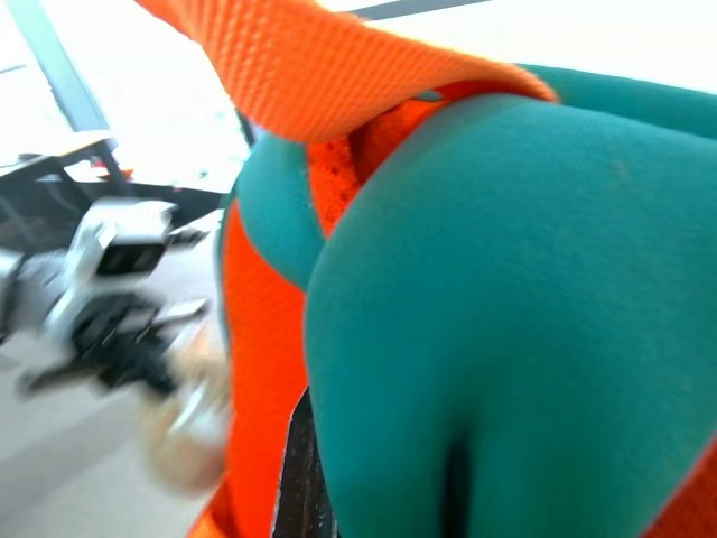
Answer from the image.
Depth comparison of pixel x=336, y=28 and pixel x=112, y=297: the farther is pixel x=112, y=297.
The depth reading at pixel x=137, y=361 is 27.0 cm.
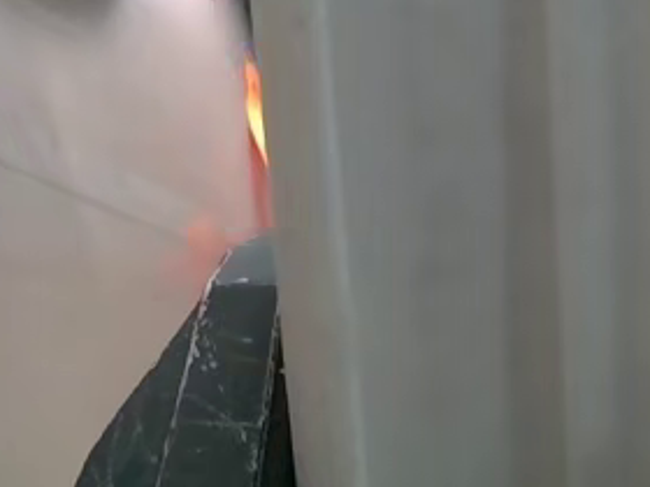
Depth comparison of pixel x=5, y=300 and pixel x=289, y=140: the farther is pixel x=5, y=300.
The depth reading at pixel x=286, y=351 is 6.2 cm.
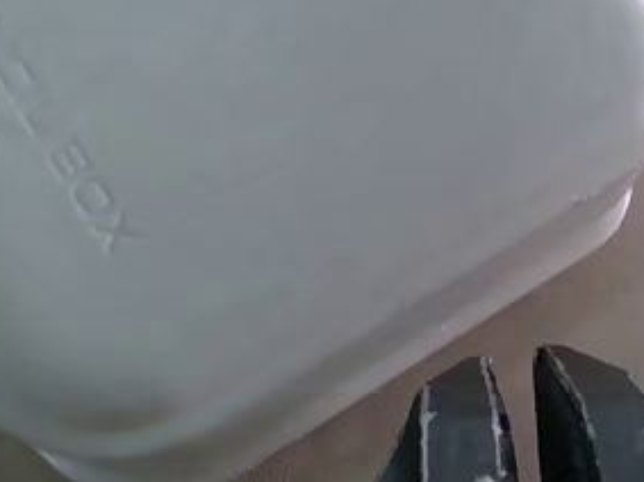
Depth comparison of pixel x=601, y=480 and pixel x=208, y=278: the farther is pixel x=208, y=278.
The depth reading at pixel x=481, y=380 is 9.0 cm.
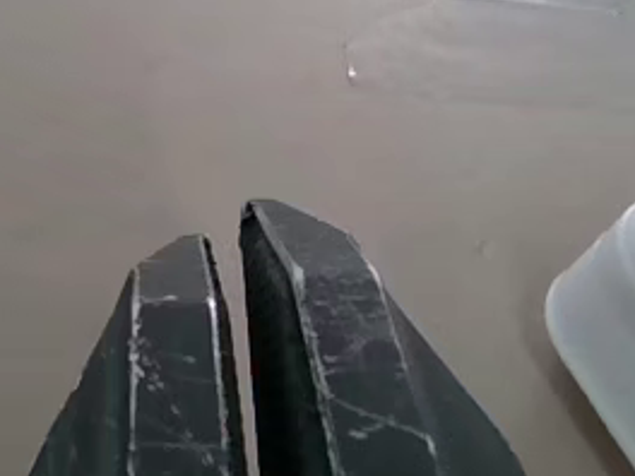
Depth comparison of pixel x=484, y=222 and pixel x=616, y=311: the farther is pixel x=484, y=222.
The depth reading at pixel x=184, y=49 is 21.9 cm.
